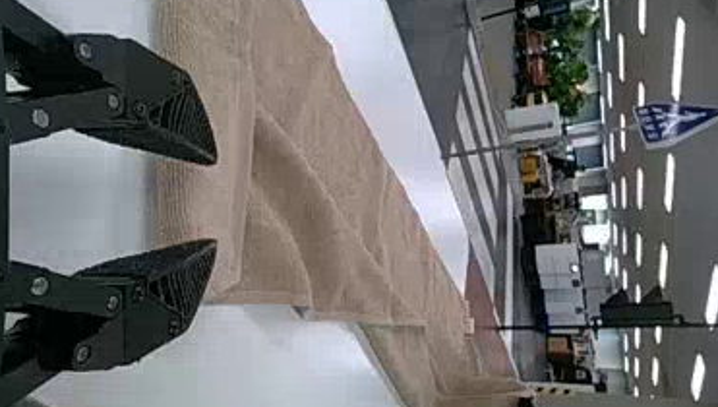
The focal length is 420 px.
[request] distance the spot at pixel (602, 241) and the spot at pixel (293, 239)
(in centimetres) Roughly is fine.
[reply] 979 cm
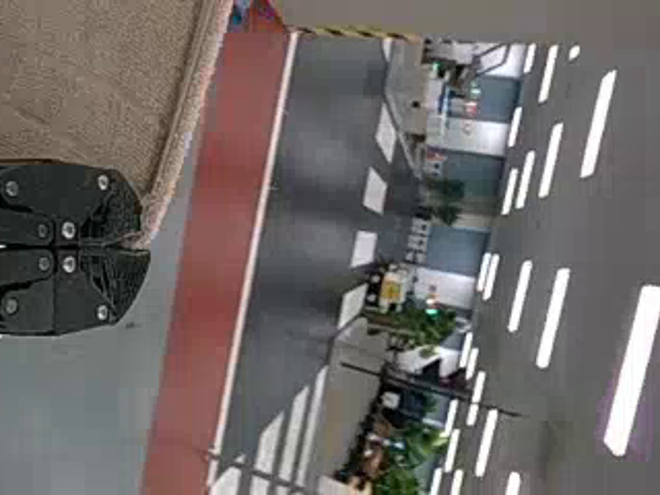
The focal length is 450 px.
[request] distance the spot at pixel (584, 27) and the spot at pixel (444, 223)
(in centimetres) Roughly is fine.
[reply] 1218 cm
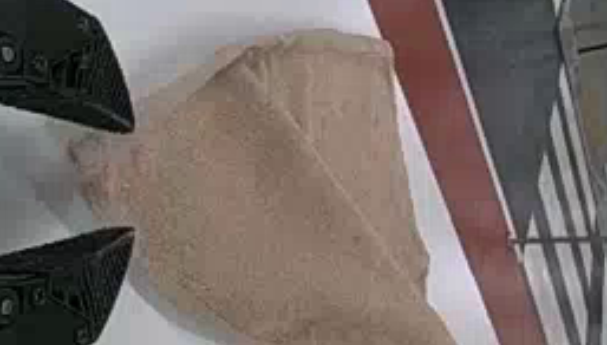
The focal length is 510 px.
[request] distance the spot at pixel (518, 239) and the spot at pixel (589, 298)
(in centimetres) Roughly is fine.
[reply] 314 cm
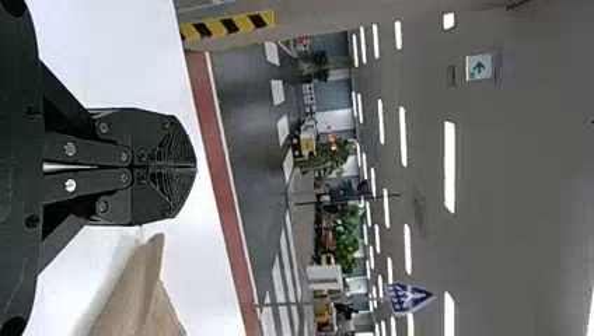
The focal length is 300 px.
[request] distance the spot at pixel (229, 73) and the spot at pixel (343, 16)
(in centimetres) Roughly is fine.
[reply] 193 cm
